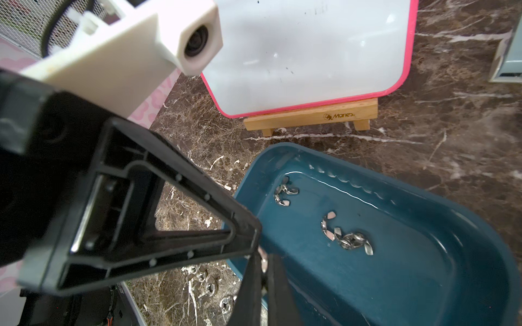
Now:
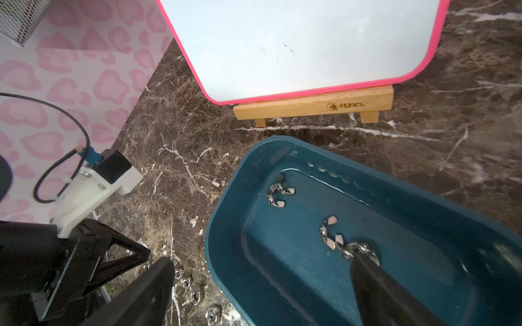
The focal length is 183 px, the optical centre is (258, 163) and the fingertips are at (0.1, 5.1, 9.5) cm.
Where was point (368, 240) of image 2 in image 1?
[363, 231]
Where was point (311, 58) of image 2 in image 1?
[309, 77]
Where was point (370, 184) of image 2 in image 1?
[363, 182]
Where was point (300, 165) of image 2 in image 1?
[302, 168]
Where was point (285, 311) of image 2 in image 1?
[291, 296]
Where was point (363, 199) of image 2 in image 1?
[358, 195]
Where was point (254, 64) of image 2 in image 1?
[261, 83]
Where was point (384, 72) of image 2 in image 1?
[368, 88]
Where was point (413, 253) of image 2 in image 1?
[402, 240]
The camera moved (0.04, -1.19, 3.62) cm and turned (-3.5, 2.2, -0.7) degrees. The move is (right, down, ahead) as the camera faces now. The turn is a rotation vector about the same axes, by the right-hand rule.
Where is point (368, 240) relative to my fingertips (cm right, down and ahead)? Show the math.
In image 1: (363, 231)
Lens distortion: small
Without the rotation = (363, 231) rotated by (3.5, -2.2, 0.7) degrees = (351, 218)
Parallax in y = 218 - 240 = -22 px
Pixels from centre = 218 - 163 = 55 px
Depth = (focal length · move down - pixels from centre · move ahead) / parallax = (183 · (-1.19) - 55 · 3.62) / (-22) = (-217.77 - 199.1) / (-22) = -416.87 / (-22) = 18.9 cm
Right of the camera ≈ 11.3 cm
Down from the camera ≈ 7.5 cm
From the fingertips = (right, down, depth) - fingertips = (11.3, 7.5, 18.9) - (0.1, 5.1, 9.5) = (11.2, 2.4, 9.4) cm
Between the fingers? no
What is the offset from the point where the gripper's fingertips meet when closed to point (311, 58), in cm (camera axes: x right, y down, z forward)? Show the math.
In image 1: (309, 77)
Lens distortion: small
Without the rotation = (309, 77) rotated by (3.5, -2.2, 0.7) degrees = (304, 65)
Parallax in x = 304 - 311 = -7 px, too small to triangulate
Depth ≈ 19.9 cm
Right of the camera ≈ 5.7 cm
Down from the camera ≈ -10.7 cm
From the fingertips = (right, down, depth) - fingertips = (5.7, -10.7, 19.9) - (0.1, 5.1, 9.5) = (5.6, -15.8, 10.4) cm
Between the fingers? no
